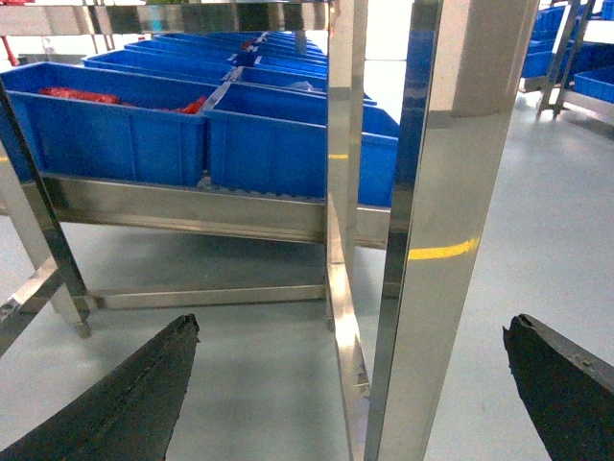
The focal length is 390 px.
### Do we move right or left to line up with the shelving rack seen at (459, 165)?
right

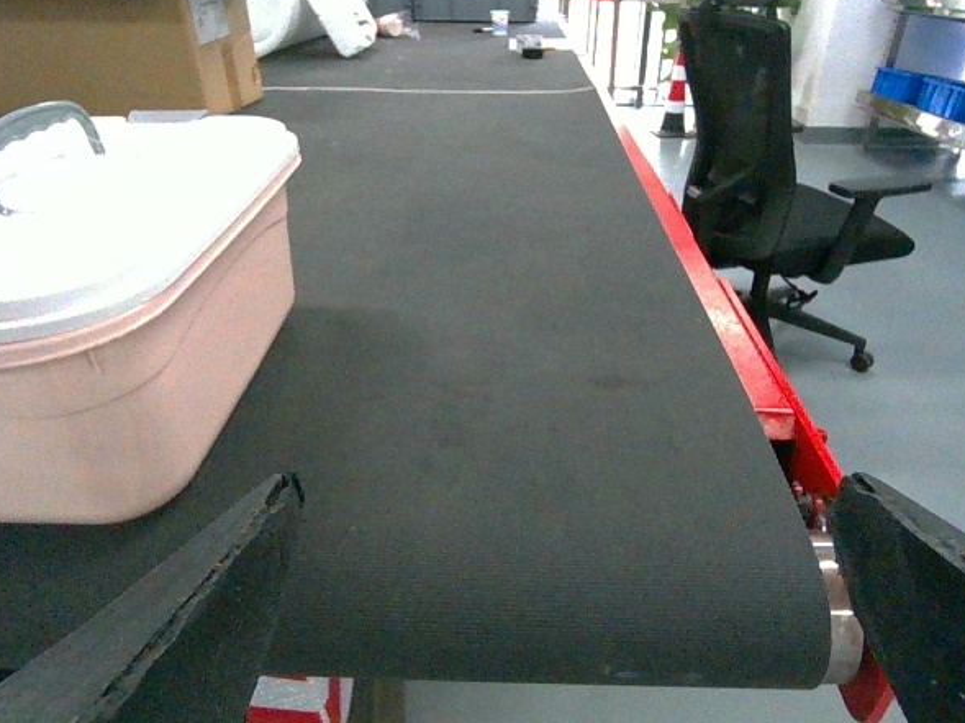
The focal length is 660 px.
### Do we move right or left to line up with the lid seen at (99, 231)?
left

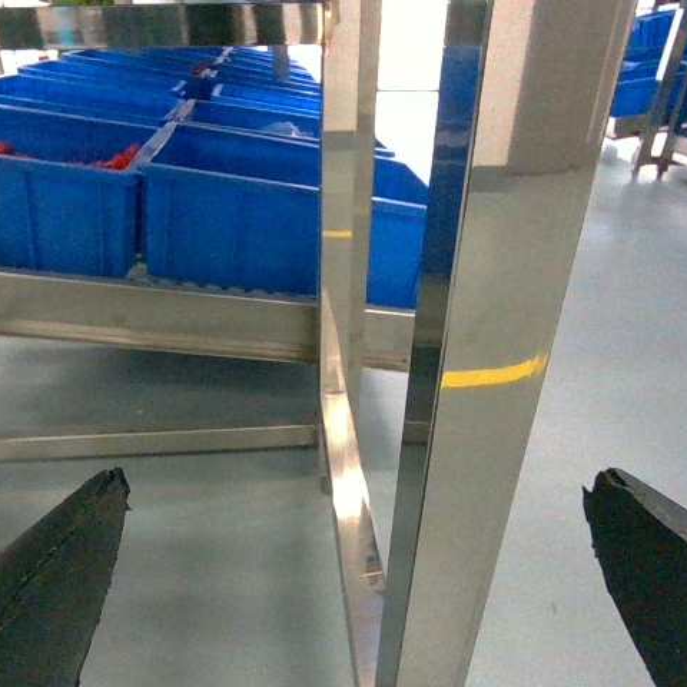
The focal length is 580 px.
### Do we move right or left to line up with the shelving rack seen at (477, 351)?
right

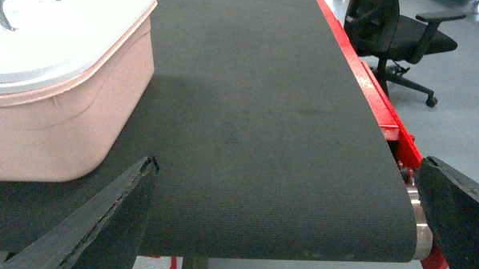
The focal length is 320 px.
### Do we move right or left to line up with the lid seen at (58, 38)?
left

